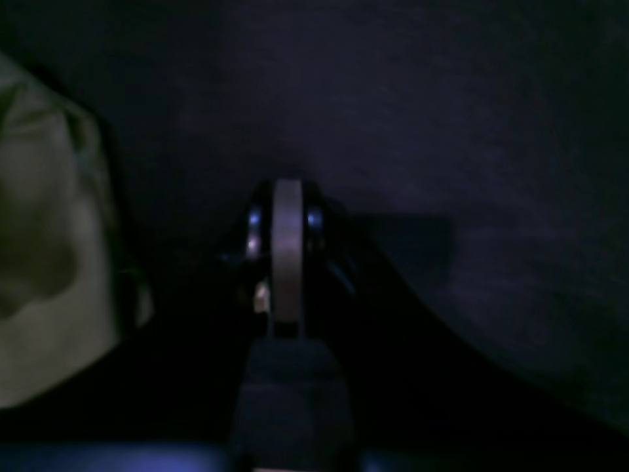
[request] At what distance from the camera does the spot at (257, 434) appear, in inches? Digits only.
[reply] 6.9
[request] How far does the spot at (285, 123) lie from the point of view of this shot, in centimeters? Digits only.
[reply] 14.4
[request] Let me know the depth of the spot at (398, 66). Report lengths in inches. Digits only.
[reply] 5.2
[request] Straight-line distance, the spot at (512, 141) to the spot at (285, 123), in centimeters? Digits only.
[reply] 8.4
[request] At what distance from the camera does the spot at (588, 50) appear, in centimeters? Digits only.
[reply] 12.2
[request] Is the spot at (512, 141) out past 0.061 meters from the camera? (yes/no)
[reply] Yes
